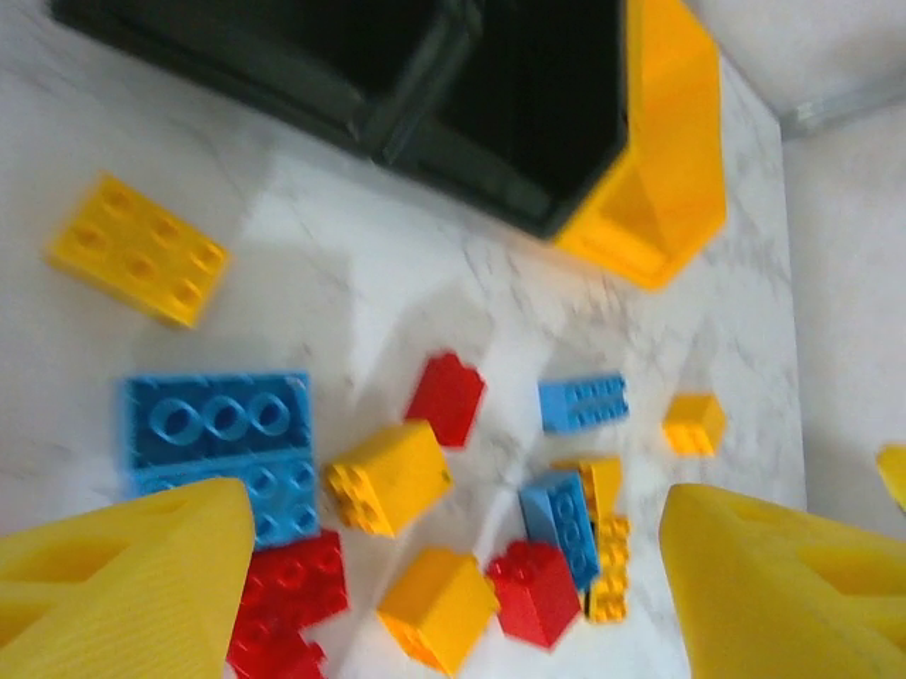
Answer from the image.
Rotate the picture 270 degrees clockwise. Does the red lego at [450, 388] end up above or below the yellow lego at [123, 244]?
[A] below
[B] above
[B] above
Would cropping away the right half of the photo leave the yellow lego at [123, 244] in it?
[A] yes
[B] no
[A] yes
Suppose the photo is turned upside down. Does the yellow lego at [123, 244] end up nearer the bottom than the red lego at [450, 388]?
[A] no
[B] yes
[B] yes
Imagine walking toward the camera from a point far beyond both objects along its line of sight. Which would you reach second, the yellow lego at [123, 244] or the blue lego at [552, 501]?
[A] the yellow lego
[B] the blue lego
[A] the yellow lego
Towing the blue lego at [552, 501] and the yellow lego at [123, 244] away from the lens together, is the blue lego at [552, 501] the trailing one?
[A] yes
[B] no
[B] no
